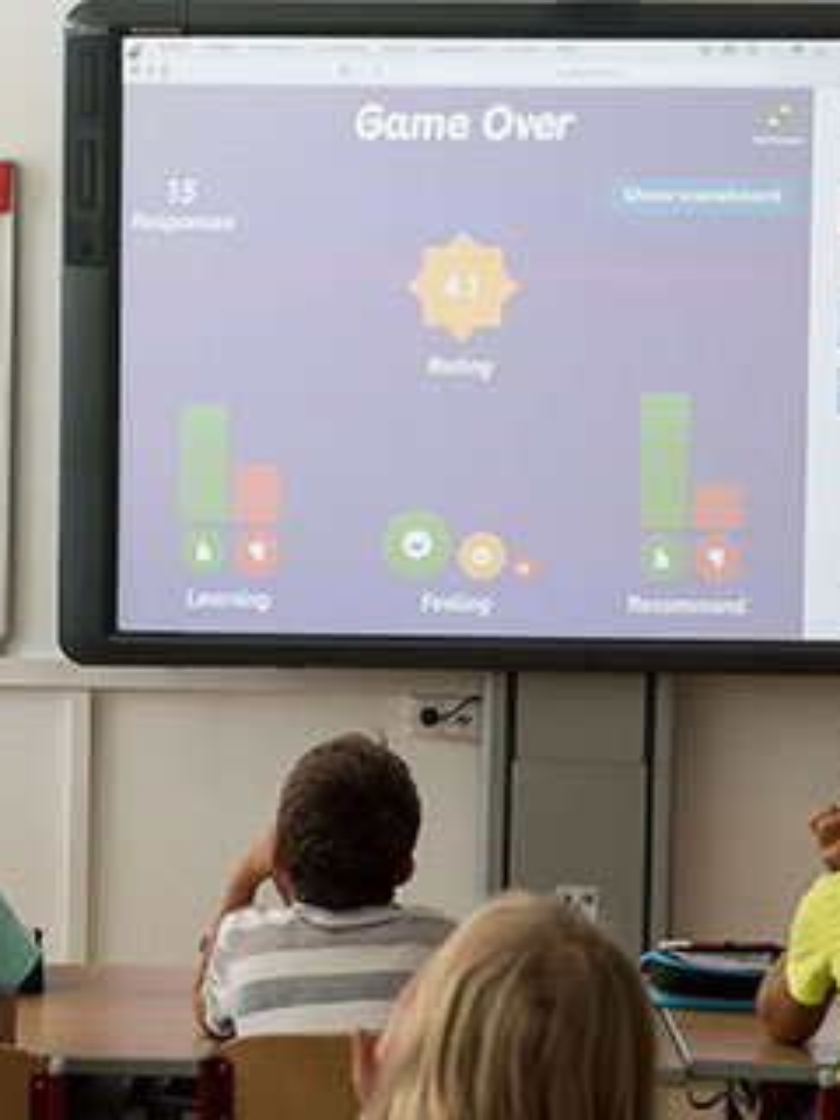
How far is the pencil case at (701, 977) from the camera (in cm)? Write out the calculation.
Opposite edges: (641, 961), (770, 969)
Physical span ≈ 17.9 cm
Span in the image = √((770 - 641)² + (969 - 961)²) = 129 px
Focal length ≈ 2460 px
Depth = focal length × physical span / span in the image = 2460 × 17.9 / 129 = 341.3 cm
